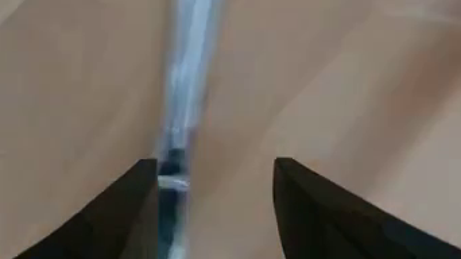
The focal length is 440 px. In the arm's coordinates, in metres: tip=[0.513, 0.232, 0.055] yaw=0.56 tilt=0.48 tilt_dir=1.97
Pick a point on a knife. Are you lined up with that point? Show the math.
Knife: at (189, 34)
Going straight down, the gripper lands at: (189, 170)
Gap right in the image ≈ -0.001 m
Gap up in the image ≈ 0.050 m
Image right, in the arm's axes = (cos(yaw), sin(yaw)) = (cos(0.56), sin(0.56)) = (0.847, 0.531)
Image up, in the arm's axes = (-sin(yaw), cos(yaw)) = (-0.531, 0.847)
Move = gap right × image right + gap up × image up = -0.001 × (0.847, 0.531) + 0.050 × (-0.531, 0.847) = (-0.027, 0.042) m
Goal = tip + move = (0.513, 0.232) + (-0.027, 0.042) = (0.486, 0.274) m
Length of the move = √((-0.027)² + 0.042²) = 0.050 m
Lined up (within 0.02 m)? 0.050 ≥ 0.02, so no
